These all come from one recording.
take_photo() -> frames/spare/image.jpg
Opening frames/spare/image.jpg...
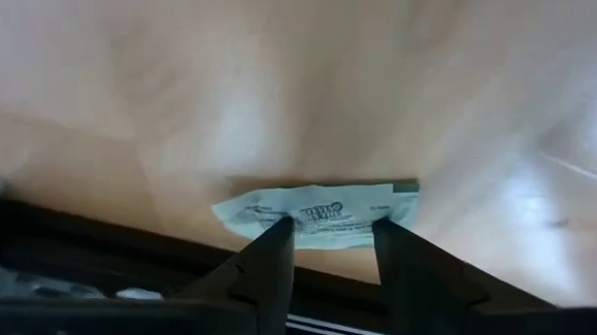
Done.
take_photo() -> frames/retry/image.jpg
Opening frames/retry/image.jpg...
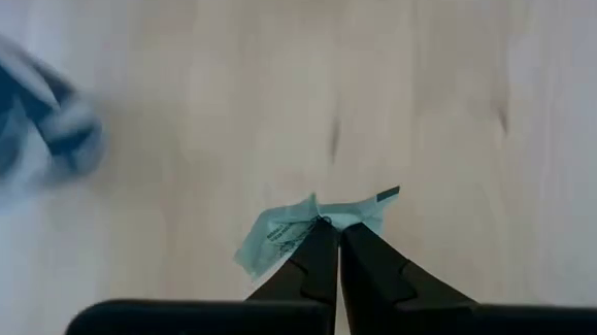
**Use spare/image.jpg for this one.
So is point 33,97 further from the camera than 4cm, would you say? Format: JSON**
{"answer": true}

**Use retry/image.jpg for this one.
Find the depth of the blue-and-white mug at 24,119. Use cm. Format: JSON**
{"answer_cm": 17}

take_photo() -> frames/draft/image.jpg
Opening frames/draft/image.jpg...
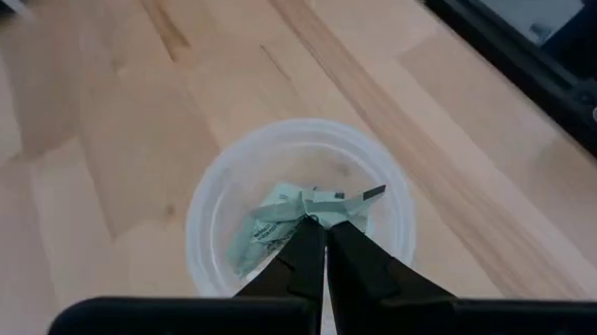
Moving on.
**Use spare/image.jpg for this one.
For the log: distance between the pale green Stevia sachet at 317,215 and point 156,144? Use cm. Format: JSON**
{"answer_cm": 5}

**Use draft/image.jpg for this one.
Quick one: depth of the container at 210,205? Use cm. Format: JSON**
{"answer_cm": 16}

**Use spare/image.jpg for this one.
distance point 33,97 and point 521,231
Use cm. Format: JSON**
{"answer_cm": 13}

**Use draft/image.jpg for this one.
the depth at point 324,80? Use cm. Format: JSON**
{"answer_cm": 23}

